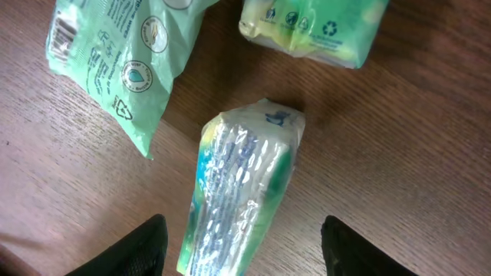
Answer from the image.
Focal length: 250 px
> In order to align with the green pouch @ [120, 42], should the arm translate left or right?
Left
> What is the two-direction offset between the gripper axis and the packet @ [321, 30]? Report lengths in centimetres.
2.8 cm right and 6.9 cm up
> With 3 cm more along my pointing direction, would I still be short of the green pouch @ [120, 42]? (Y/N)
Y
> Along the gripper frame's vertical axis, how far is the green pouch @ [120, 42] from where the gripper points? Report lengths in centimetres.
6.4 cm up
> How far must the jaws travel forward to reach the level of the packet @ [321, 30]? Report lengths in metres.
About 0.024 m
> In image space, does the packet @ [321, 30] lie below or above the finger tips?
Above
